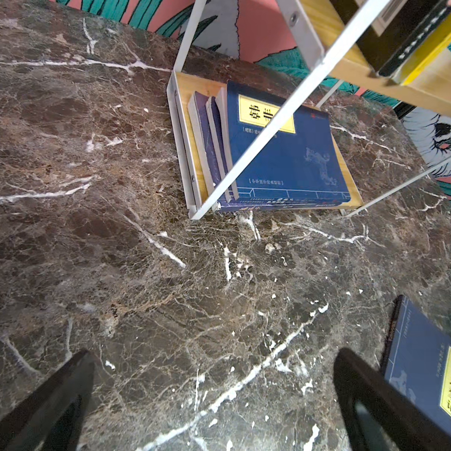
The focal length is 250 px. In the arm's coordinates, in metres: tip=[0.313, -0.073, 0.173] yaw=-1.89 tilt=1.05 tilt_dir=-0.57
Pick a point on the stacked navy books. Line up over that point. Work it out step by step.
Stacked navy books: at (283, 152)
Spot straight below the gripper: (137, 373)
Error right in the image ≈ 0.136 m
Error up in the image ≈ 0.224 m
Image right, in the arm's axes = (cos(yaw), sin(yaw)) = (cos(-1.89), sin(-1.89)) = (-0.314, -0.949)
Image up, in the arm's axes = (-sin(yaw), cos(yaw)) = (0.949, -0.314)
Move = error right × image right + error up × image up = 0.136 × (-0.314, -0.949) + 0.224 × (0.949, -0.314) = (0.170, -0.199) m
Target = tip + move = (0.313, -0.073) + (0.170, -0.199) = (0.483, -0.272) m
Distance to move = √(0.170² + (-0.199)²) = 0.262 m
Lined up before the move (within 0.02 m)? 0.262 ≥ 0.02, so no
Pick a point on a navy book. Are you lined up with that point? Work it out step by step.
Navy book: at (429, 374)
Spot straight below the gripper: (137, 373)
Error right in the image ≈ 0.392 m
Error up in the image ≈ -0.003 m
Image right, in the arm's axes = (cos(yaw), sin(yaw)) = (cos(-1.89), sin(-1.89)) = (-0.314, -0.949)
Image up, in the arm's axes = (-sin(yaw), cos(yaw)) = (0.949, -0.314)
Move = error right × image right + error up × image up = 0.392 × (-0.314, -0.949) + (-0.003) × (0.949, -0.314) = (-0.126, -0.371) m
Target = tip + move = (0.313, -0.073) + (-0.126, -0.371) = (0.187, -0.444) m
Distance to move = √((-0.126)² + (-0.371)²) = 0.392 m
Lined up (within 0.02 m)? 0.392 ≥ 0.02, so no
